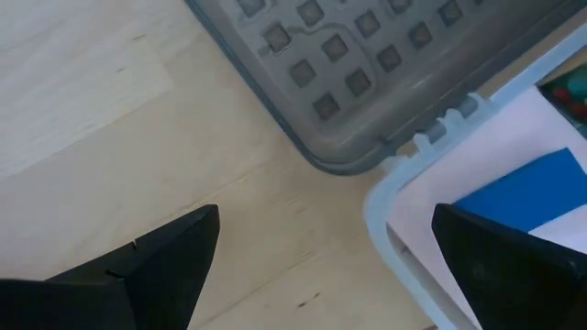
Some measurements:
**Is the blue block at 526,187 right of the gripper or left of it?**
right

